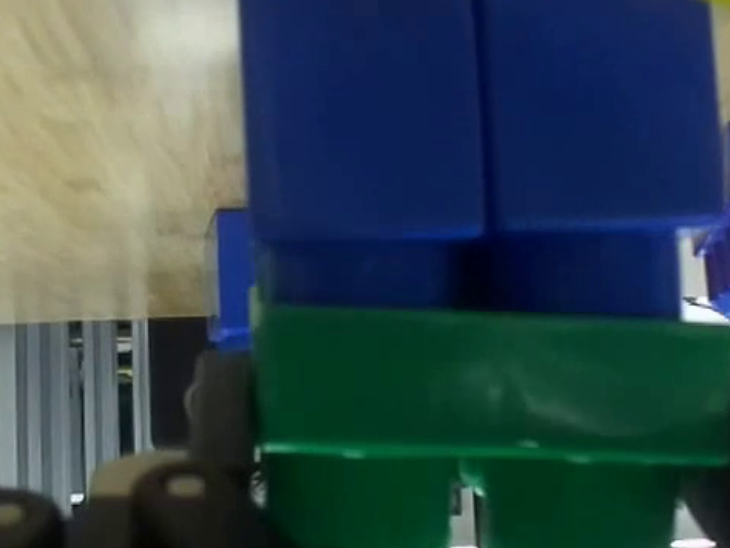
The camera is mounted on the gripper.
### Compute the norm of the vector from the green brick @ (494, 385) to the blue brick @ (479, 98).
Approximately 3.7 cm.

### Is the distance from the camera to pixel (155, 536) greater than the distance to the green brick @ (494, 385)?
No.

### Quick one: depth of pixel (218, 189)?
Approximately 30.6 cm.

